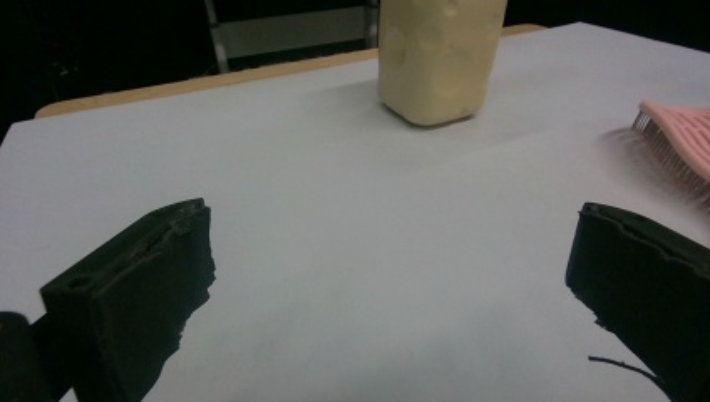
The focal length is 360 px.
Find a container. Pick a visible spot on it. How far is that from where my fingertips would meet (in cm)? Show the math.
Where the fingertips would meet: at (386, 225), depth ≈ 11.4 cm
Container: at (439, 54), depth ≈ 28.0 cm
Forward = object depth - fingertip depth = 28.0 - 11.4 = 16.6 cm
Right of the fingertips ≈ 5.6 cm
Down from the fingertips ≈ -12.1 cm
Distance = √(forward² + right² + down²) = √(16.6² + 5.6² + (-12.1)²) = 21.3 cm
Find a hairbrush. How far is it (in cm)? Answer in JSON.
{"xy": [679, 143], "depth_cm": 24.6}
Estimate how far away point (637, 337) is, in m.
0.073
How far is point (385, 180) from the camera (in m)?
0.267
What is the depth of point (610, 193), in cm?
25.6
